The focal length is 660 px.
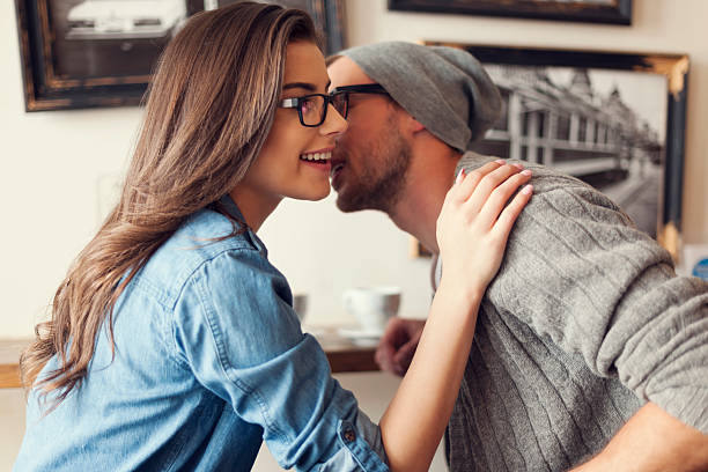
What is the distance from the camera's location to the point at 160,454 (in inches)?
34.5

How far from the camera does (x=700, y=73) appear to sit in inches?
80.4

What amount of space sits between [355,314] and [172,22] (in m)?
0.90

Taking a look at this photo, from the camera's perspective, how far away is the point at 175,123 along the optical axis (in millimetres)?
959

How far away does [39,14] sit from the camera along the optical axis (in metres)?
1.66

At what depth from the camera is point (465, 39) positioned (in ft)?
6.14

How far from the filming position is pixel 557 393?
935 mm

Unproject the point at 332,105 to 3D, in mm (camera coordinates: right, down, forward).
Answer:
(-36, -220, 1110)

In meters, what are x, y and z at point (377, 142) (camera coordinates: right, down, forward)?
(0.05, -0.18, 1.30)

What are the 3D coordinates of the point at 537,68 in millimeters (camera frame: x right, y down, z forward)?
(535, -488, 1915)

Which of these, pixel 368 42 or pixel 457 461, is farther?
pixel 368 42

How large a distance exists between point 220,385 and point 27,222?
3.85 feet

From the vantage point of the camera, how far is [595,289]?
2.49ft

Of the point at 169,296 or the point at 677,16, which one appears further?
the point at 677,16

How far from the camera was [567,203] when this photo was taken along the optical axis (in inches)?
33.5

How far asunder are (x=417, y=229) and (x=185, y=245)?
1.99ft

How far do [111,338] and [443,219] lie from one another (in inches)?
19.2

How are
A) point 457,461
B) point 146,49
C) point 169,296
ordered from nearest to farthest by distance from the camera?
point 169,296, point 457,461, point 146,49

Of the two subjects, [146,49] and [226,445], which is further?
[146,49]

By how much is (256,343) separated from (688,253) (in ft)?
5.49

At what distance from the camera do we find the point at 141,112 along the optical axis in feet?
5.76

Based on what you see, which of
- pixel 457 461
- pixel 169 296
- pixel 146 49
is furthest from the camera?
pixel 146 49

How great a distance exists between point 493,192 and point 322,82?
0.33m
